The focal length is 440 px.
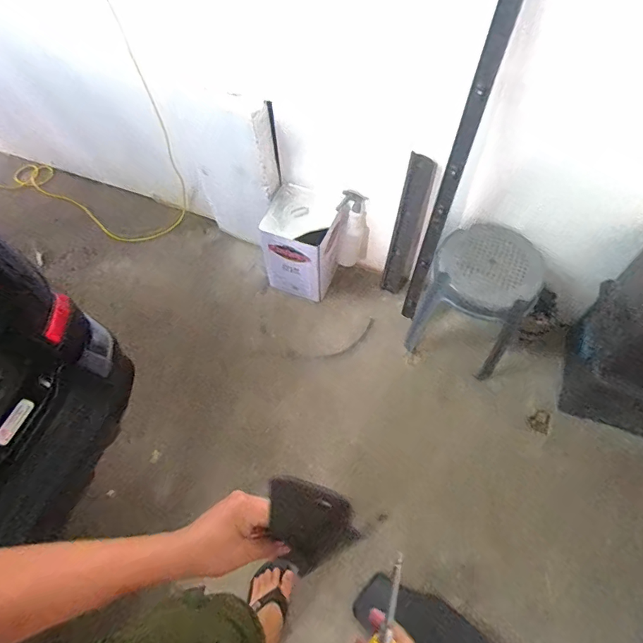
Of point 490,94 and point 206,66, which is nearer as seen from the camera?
point 490,94

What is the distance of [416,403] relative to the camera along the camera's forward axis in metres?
1.559

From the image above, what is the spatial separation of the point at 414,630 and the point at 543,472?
623 mm

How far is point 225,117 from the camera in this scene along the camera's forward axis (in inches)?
58.86

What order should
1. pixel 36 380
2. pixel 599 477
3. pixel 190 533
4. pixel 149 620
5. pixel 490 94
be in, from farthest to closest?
pixel 599 477 → pixel 490 94 → pixel 36 380 → pixel 149 620 → pixel 190 533

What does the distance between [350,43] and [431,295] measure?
834 millimetres

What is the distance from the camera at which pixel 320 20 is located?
4.422 feet

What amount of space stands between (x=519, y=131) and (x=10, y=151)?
227.0 cm

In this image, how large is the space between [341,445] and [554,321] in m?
0.872

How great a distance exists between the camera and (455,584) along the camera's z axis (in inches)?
50.30

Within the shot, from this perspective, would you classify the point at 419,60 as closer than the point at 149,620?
No

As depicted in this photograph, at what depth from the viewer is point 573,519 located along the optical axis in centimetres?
134.3

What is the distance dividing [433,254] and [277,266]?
593 millimetres

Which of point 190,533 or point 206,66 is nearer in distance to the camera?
point 190,533

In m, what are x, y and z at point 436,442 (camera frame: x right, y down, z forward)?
(0.398, 0.420, 1.517)

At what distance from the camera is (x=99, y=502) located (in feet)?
4.631

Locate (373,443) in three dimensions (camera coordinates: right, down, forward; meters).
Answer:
(0.178, 0.418, 1.500)

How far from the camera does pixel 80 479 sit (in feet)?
3.289

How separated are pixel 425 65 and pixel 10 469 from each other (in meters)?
1.592

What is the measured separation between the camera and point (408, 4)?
1.332 metres

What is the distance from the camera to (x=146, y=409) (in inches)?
63.02

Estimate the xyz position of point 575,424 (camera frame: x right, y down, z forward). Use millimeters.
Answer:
(855, 345, 1467)

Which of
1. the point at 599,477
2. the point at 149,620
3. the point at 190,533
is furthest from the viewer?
the point at 599,477
